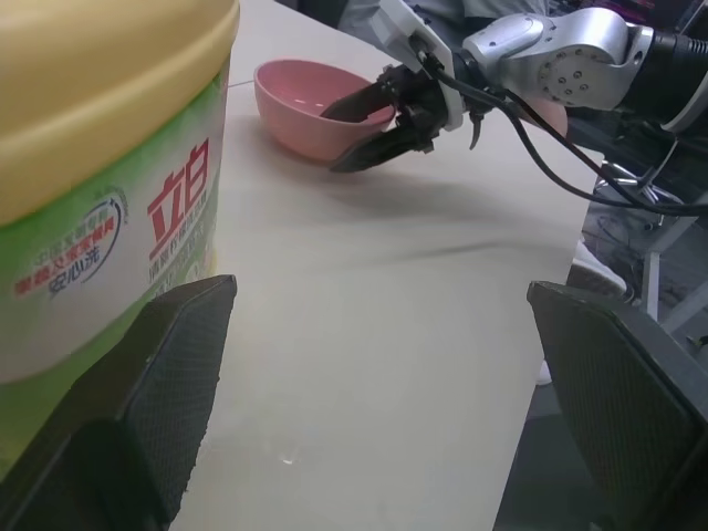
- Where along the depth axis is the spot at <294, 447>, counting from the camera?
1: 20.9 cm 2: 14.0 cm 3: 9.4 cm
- 1: 20.9 cm
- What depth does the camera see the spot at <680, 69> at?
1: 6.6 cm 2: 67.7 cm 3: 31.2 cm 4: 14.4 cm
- 3: 31.2 cm
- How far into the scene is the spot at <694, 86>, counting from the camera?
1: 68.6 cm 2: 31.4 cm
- 2: 31.4 cm
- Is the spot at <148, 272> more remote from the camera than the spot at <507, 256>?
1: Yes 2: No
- 2: No
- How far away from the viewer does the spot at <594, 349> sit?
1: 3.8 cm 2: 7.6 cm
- 2: 7.6 cm
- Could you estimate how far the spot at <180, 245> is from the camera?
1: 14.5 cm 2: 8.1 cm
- 1: 14.5 cm
